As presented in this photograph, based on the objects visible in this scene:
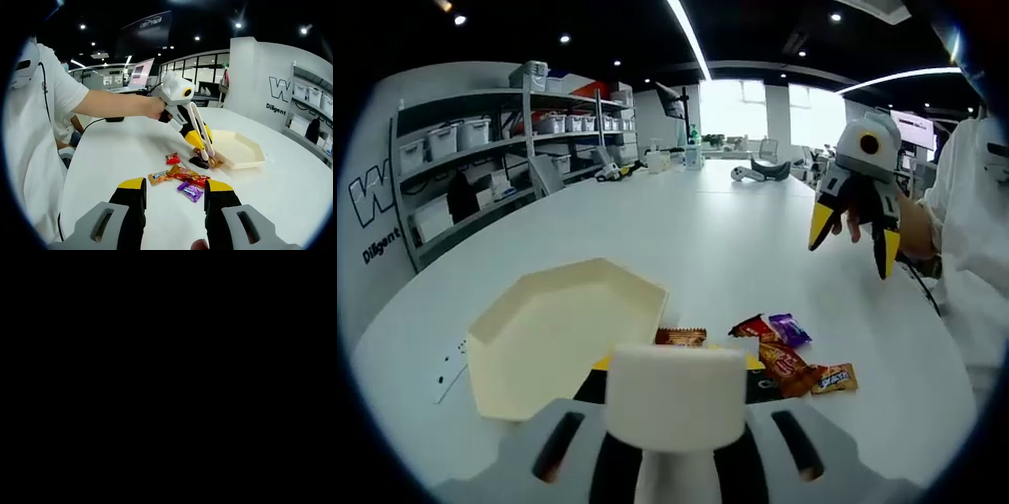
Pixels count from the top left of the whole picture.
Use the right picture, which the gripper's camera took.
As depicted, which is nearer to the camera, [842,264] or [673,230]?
[842,264]

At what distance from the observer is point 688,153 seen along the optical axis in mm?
1100

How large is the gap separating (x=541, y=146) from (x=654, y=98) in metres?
3.18

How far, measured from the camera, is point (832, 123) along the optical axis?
384.8cm

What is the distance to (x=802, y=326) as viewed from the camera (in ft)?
0.59

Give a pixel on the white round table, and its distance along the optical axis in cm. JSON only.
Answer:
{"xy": [727, 225], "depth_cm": 41.0}

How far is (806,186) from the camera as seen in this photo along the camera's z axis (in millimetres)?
733

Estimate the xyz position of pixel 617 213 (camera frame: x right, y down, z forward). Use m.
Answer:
(-0.146, -0.093, 0.525)

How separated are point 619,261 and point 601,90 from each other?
15.166 ft

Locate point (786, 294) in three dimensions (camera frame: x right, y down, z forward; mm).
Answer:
(122, 48, 223)

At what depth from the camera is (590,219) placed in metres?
0.51

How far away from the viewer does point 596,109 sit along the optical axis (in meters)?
2.68

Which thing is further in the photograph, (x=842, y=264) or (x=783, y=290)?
(x=842, y=264)

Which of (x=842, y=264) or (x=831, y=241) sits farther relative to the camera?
(x=831, y=241)

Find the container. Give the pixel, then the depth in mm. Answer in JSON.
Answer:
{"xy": [562, 331], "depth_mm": 187}

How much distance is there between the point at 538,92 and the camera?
156.0 cm

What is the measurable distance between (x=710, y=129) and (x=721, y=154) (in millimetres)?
2243

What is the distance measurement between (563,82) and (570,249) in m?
2.89

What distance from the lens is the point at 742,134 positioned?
4.58 meters
